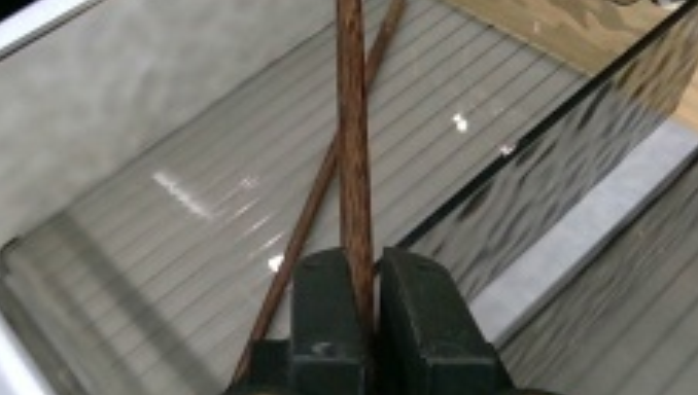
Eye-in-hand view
For the spot at pixel x=508, y=134 and the spot at pixel x=230, y=381, whose distance to the camera is larger? The spot at pixel x=508, y=134.
How far off is the spot at pixel x=230, y=381 from the spot at pixel x=29, y=189? 4.6 inches.
Could you tell me how far apart the spot at pixel x=508, y=134 and the spot at pixel x=566, y=288 really are? 5.3 inches.
Tell me the distance from the viewpoint to the spot at pixel x=88, y=63. 9.9 inches.
At what distance from the camera does the spot at pixel x=566, y=288 appear? 6.3 inches.
